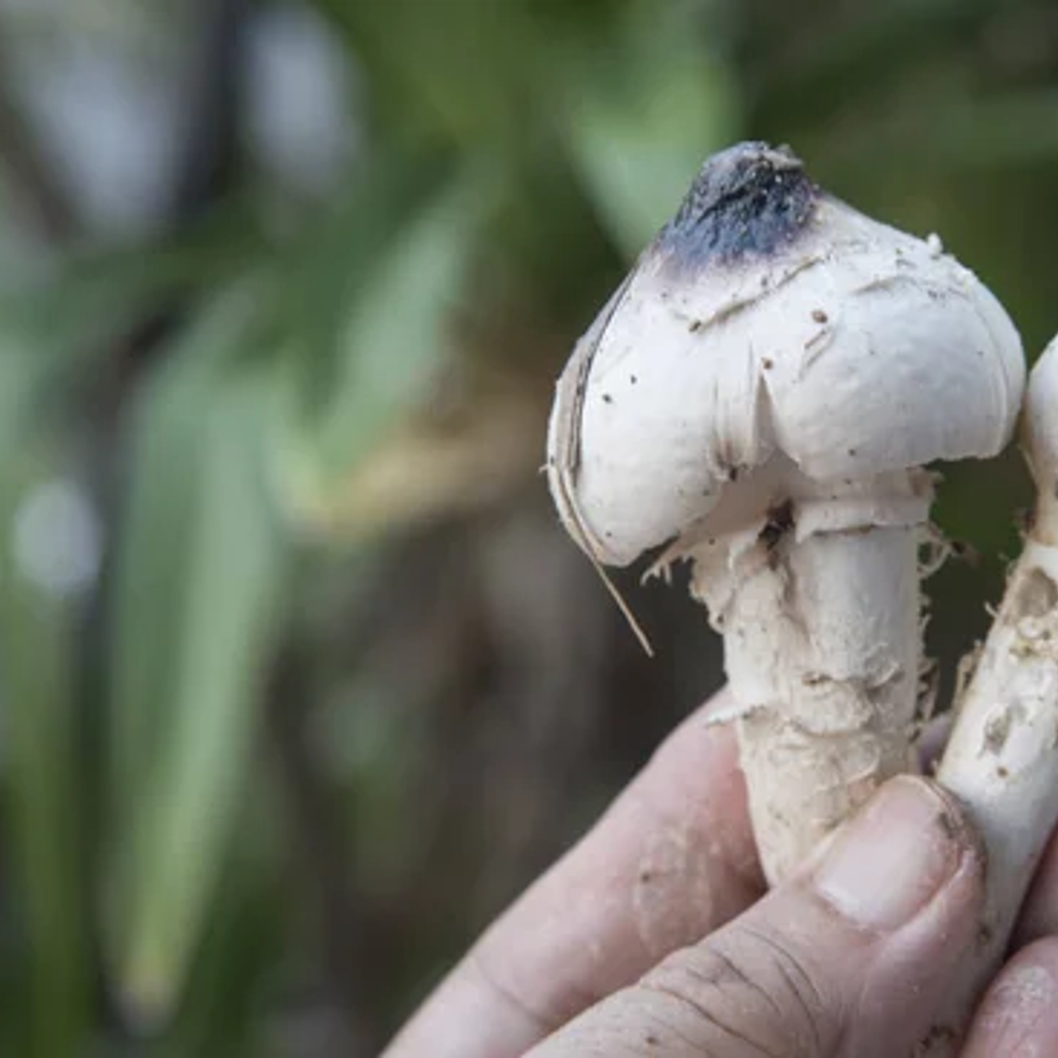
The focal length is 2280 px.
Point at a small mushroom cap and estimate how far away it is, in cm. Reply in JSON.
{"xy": [774, 364], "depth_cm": 23.5}
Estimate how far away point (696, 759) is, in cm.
30.7
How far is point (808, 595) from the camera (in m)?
0.254
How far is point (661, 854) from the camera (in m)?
0.303
